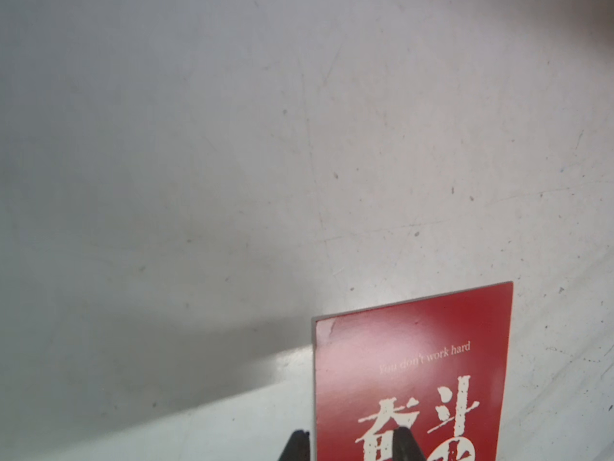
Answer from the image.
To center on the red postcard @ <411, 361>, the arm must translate right.
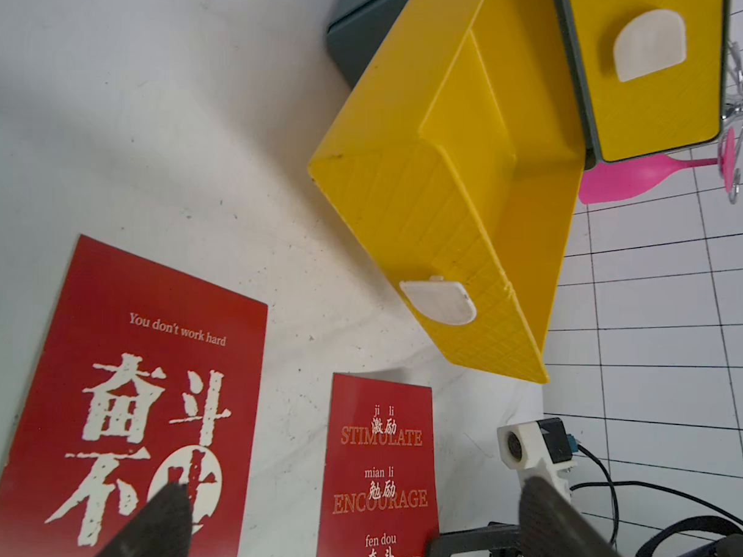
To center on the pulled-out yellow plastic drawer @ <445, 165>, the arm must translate right.
